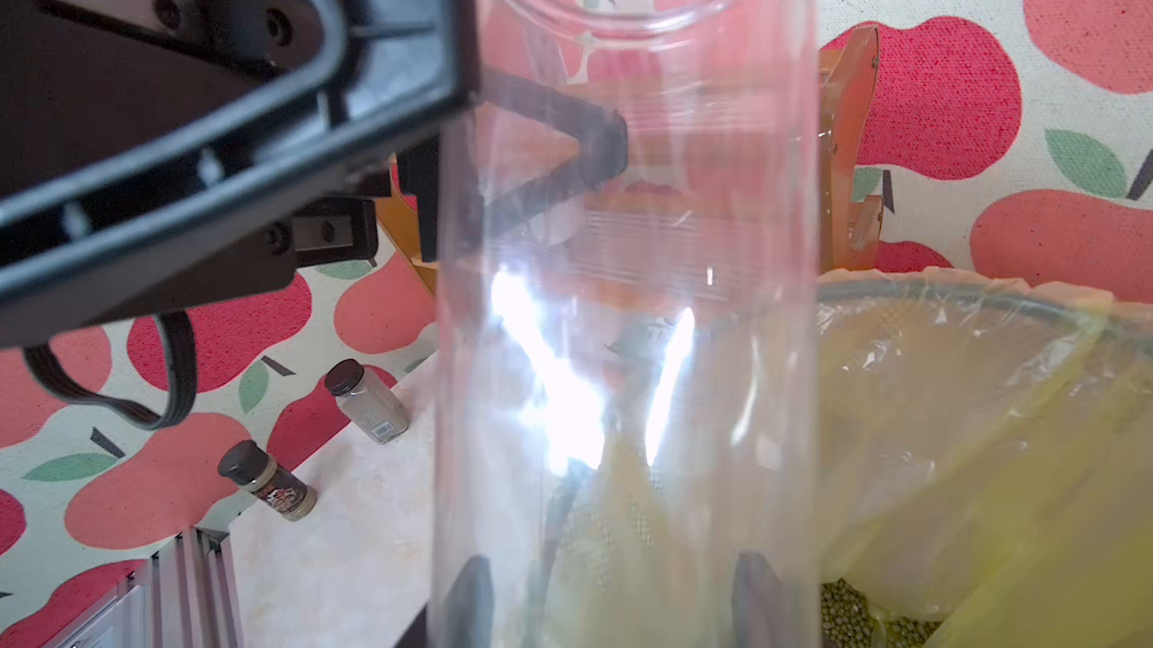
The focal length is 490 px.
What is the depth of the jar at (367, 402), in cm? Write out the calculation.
Real size ≈ 11.0 cm
Edges: (335, 365), (396, 436)
Apparent size = √((396 - 335)² + (436 - 365)²) = 94 px
Distance from the camera = focal length × real size / apparent size = 490 × 11.0 / 94 = 57.3 cm
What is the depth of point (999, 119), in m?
0.392
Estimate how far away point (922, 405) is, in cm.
19.9
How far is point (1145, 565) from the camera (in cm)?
15.5
